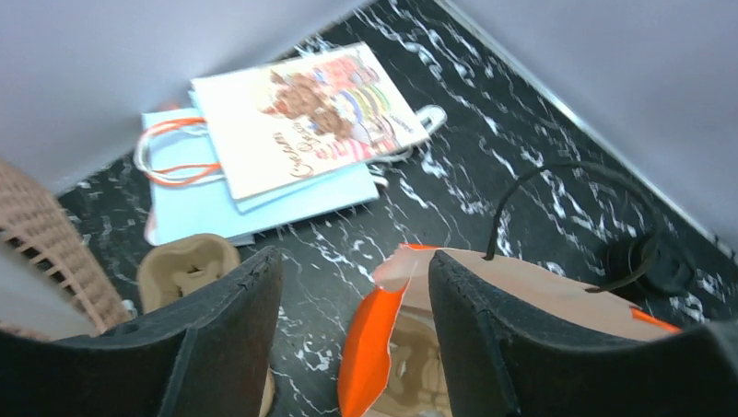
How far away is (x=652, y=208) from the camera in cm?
59.0

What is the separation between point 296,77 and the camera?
58.0 centimetres

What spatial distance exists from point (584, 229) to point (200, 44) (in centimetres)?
58.8

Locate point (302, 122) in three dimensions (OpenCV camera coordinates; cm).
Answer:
(-9.0, -11.6, 53.9)

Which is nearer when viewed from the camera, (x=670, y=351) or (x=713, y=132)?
(x=670, y=351)

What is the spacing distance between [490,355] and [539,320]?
0.48 inches

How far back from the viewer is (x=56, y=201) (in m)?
0.501

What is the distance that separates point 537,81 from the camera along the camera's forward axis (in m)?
0.661

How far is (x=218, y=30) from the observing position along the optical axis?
520 millimetres

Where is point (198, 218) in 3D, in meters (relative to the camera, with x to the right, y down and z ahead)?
(-0.207, 0.012, 0.478)

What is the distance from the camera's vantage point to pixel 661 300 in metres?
0.552

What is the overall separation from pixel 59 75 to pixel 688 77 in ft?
2.494

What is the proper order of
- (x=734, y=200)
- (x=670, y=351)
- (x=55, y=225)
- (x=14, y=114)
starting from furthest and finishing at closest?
(x=734, y=200) → (x=55, y=225) → (x=14, y=114) → (x=670, y=351)

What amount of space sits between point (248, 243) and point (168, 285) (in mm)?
104

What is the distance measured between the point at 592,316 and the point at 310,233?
349 millimetres

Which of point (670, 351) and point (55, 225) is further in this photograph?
point (55, 225)

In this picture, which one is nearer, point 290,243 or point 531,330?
point 531,330

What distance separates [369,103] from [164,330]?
0.527 meters

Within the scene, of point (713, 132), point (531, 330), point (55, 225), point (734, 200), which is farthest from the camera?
point (734, 200)

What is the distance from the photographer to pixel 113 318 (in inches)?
16.37

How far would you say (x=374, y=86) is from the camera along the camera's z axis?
0.585 metres

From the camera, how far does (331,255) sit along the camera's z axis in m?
0.520

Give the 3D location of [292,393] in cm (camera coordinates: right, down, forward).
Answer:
(-8.9, 21.5, 45.8)
